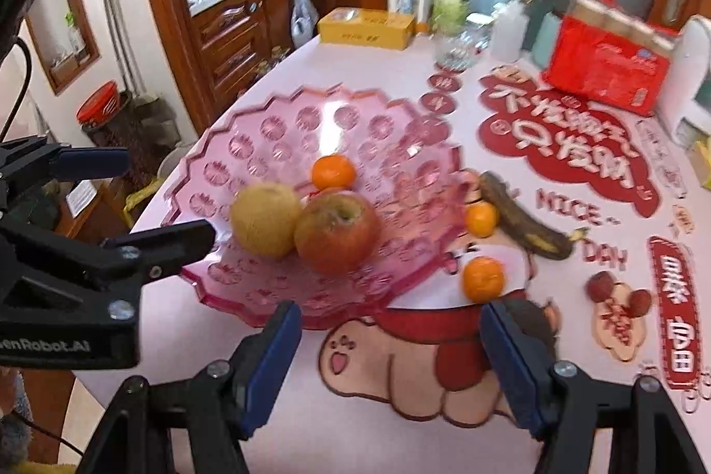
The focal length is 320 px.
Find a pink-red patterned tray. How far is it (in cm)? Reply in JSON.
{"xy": [405, 160], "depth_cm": 31.9}
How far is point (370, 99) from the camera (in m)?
0.336
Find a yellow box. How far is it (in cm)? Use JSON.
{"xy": [344, 25], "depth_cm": 53.1}
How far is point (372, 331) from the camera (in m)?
0.253
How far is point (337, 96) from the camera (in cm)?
34.0
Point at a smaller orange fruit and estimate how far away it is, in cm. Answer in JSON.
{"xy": [333, 170], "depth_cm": 30.6}
